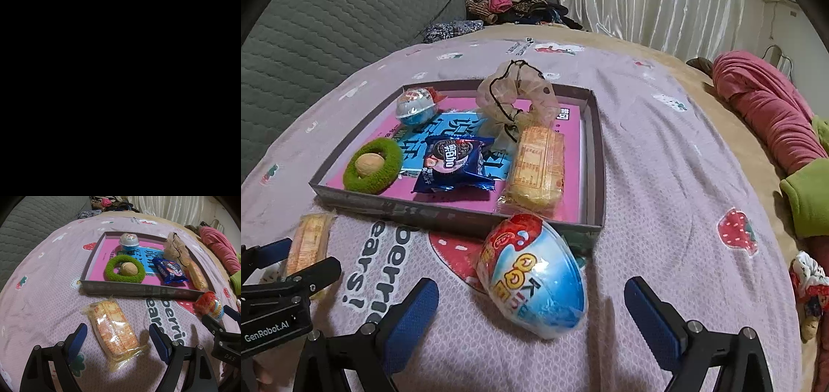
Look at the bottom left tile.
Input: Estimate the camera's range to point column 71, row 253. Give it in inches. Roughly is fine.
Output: 9
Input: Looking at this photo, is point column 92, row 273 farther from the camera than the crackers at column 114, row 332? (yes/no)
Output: Yes.
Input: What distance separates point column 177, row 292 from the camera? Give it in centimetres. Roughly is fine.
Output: 14
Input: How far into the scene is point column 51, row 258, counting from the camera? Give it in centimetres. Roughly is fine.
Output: 22
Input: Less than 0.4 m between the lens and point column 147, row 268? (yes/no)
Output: Yes.
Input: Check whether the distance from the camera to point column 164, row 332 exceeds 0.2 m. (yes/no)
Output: No.
